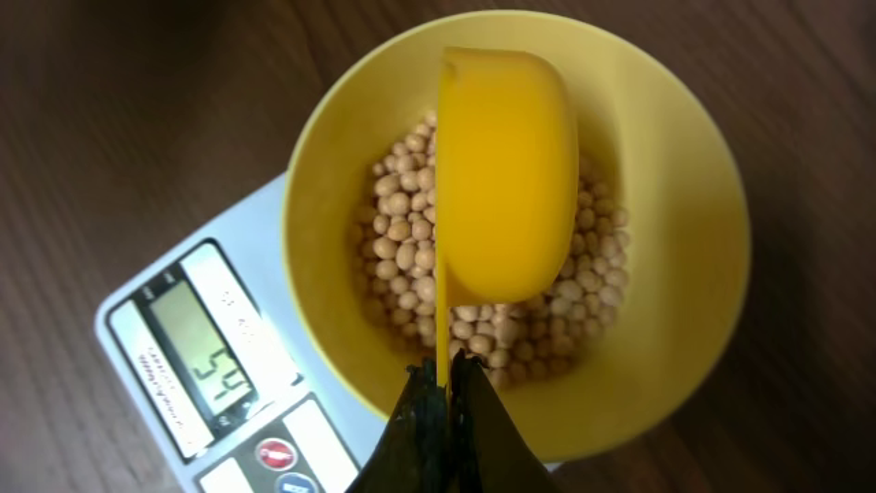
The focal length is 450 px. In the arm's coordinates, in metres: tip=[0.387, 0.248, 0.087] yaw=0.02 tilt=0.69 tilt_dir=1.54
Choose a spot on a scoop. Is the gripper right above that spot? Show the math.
Scoop: at (507, 170)
Where the gripper would land: (425, 385)
Error right in the picture ~ 0.015 m
Error up in the picture ~ 0.048 m
Picture right, in the arm's axes = (cos(yaw), sin(yaw)) = (cos(0.02), sin(0.02)) = (1.000, 0.020)
Picture up, in the arm's axes = (-sin(yaw), cos(yaw)) = (-0.020, 1.000)
Move = error right * picture right + error up * picture up = 0.015 * (1.000, 0.020) + 0.048 * (-0.020, 1.000) = (0.014, 0.048) m
Goal = tip + move = (0.387, 0.248) + (0.014, 0.048) = (0.401, 0.296) m
Length of the move = sqrt(0.014**2 + 0.048**2) = 0.050 m
Lined up (within 0.02 m)? 0.050 >= 0.02, so no
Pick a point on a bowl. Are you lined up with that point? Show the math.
Bowl: at (649, 134)
Where the gripper would land: (425, 385)
Error right in the picture ~ 0.061 m
Error up in the picture ~ 0.073 m
Picture right, in the arm's axes = (cos(yaw), sin(yaw)) = (cos(0.02), sin(0.02)) = (1.000, 0.020)
Picture up, in the arm's axes = (-sin(yaw), cos(yaw)) = (-0.020, 1.000)
Move = error right * picture right + error up * picture up = 0.061 * (1.000, 0.020) + 0.073 * (-0.020, 1.000) = (0.060, 0.074) m
Goal = tip + move = (0.387, 0.248) + (0.060, 0.074) = (0.447, 0.322) m
Length of the move = sqrt(0.060**2 + 0.074**2) = 0.095 m
Lined up (within 0.02 m)? 0.095 >= 0.02, so no
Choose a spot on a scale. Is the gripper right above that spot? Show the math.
Scale: at (260, 425)
Where the gripper would land: (425, 385)
Error right in the picture ~ -0.061 m
Error up in the picture ~ -0.014 m
Picture right, in the arm's axes = (cos(yaw), sin(yaw)) = (cos(0.02), sin(0.02)) = (1.000, 0.020)
Picture up, in the arm's axes = (-sin(yaw), cos(yaw)) = (-0.020, 1.000)
Move = error right * picture right + error up * picture up = -0.061 * (1.000, 0.020) + (-0.014) * (-0.020, 1.000) = (-0.061, -0.015) m
Goal = tip + move = (0.387, 0.248) + (-0.061, -0.015) = (0.326, 0.233) m
Length of the move = sqrt((-0.061)**2 + (-0.015)**2) = 0.063 m
Lined up (within 0.02 m)? 0.063 >= 0.02, so no
